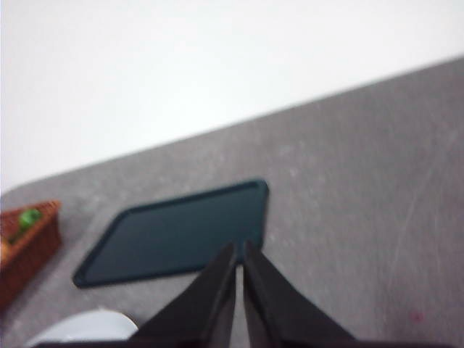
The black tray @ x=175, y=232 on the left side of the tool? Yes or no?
yes
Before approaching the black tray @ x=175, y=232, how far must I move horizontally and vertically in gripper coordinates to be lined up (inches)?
3.4 inches to the left, 6.7 inches down
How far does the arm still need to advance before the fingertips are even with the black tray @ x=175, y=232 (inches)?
11.4 inches
